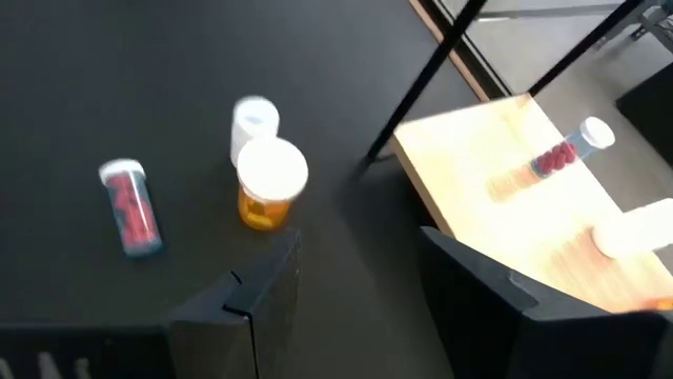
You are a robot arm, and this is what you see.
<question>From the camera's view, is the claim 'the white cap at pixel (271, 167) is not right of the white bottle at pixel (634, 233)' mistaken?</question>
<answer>No</answer>
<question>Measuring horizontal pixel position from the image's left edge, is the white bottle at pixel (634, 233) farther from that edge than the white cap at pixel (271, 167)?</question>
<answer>Yes</answer>
